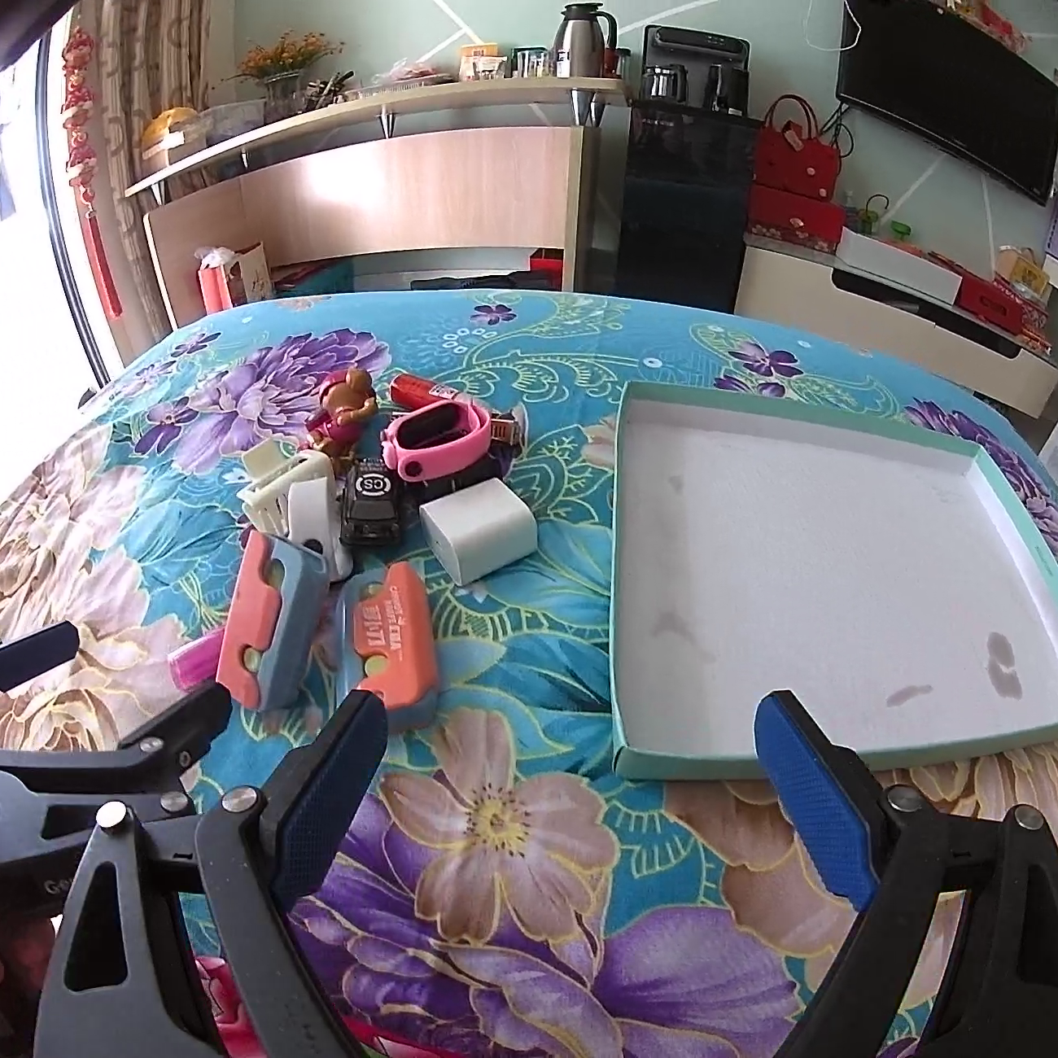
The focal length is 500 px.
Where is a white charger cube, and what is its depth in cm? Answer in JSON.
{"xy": [481, 526], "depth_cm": 21.9}
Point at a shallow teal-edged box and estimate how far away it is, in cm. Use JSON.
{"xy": [757, 578], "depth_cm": 23.2}
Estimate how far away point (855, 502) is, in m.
0.273
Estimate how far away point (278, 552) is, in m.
0.172
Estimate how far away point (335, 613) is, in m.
0.214
